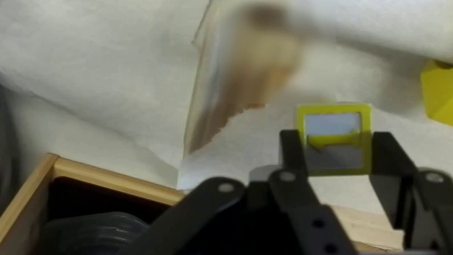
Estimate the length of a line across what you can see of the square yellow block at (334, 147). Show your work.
Actual size: about 2.9 cm
Edge pixels: (333, 104), (335, 175)
Size in the image = sqrt((335 - 333)^2 + (175 - 104)^2) = 71 px
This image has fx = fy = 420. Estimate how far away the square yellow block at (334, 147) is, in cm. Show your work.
Distance = focal length * actual size / size in the image = 420 * 2.9 / 71 = 17.2 cm
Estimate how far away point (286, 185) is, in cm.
12.2
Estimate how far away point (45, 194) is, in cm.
26.9
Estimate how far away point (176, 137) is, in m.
0.250
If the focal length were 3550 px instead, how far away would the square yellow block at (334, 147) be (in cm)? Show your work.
Distance = focal length * actual size / size in the image = 3550 * 2.9 / 71 = 145.0 cm
